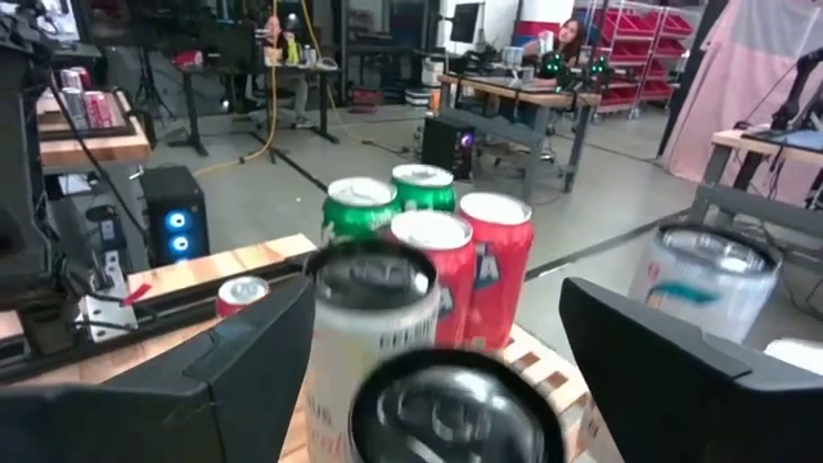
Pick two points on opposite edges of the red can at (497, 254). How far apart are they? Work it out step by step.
Real size ~ 12.7 cm
Opposite edges: (495, 195), (501, 348)
Size in pixels = sqrt((501 - 495)**2 + (348 - 195)**2) = 153 px
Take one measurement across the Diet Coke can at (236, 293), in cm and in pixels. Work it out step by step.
Real size ~ 5.8 cm
Opposite edges: (217, 305), (261, 279)
Size in pixels = sqrt((261 - 217)**2 + (305 - 279)**2) = 51 px
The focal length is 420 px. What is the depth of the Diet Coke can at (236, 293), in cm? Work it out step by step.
Distance from the camera = focal length * real size / size in pixels = 420 * 5.8 / 51 = 47.8 cm
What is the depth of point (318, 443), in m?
0.180
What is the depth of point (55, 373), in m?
0.502
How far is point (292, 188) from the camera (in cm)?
336.8
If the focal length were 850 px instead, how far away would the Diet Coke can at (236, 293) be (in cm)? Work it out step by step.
Distance from the camera = focal length * real size / size in pixels = 850 * 5.8 / 51 = 96.7 cm
